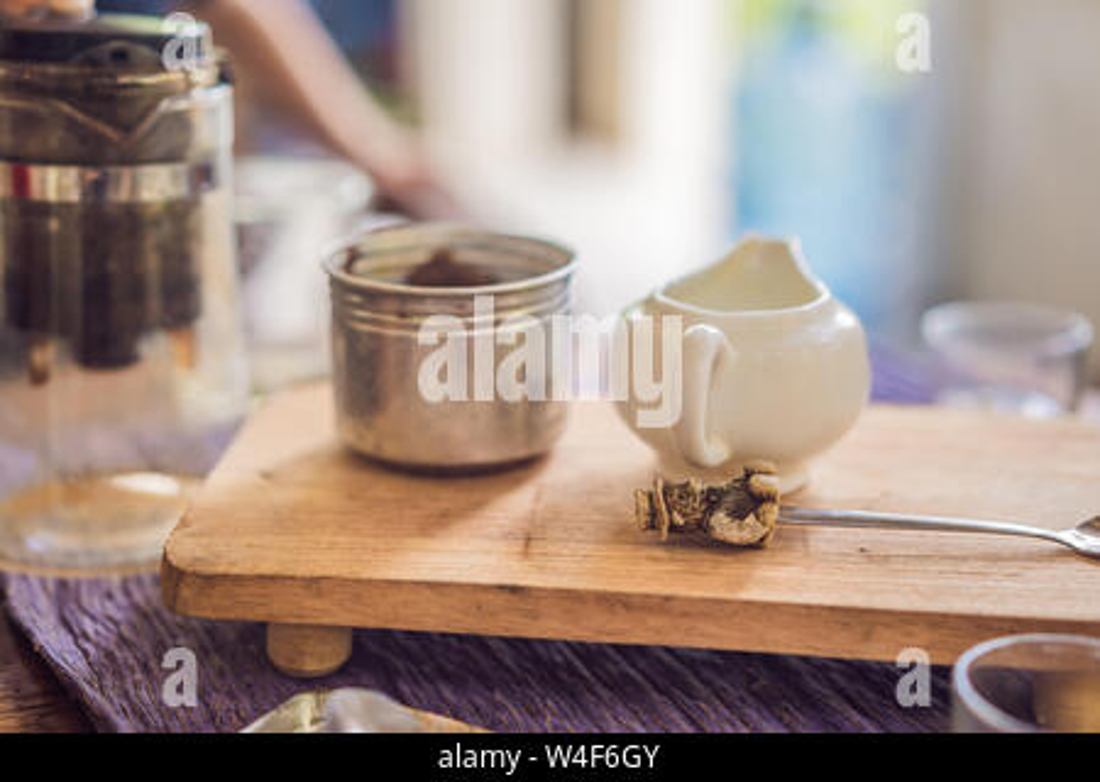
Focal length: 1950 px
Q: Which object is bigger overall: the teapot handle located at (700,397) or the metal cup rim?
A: The metal cup rim
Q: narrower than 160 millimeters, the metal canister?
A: Yes
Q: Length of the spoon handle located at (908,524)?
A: 92 millimeters
